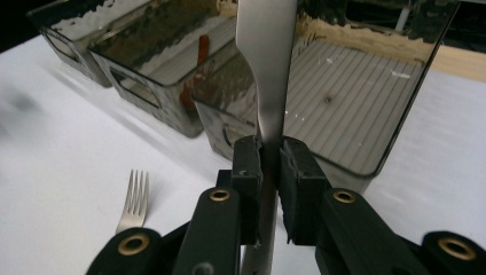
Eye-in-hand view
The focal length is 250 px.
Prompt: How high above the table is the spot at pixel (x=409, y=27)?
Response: Approximately 3.8 centimeters.

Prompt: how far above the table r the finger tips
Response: Approximately 11.9 centimeters.

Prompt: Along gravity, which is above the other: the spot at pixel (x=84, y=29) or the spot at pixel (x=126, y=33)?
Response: The spot at pixel (x=126, y=33).

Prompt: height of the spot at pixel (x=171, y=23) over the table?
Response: Approximately 3.6 centimeters.

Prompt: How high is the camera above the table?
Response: Approximately 21.1 centimeters.

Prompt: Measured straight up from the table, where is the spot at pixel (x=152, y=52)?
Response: Approximately 1.7 centimeters.

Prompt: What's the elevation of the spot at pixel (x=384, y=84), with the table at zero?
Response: Approximately 0.0 centimeters.

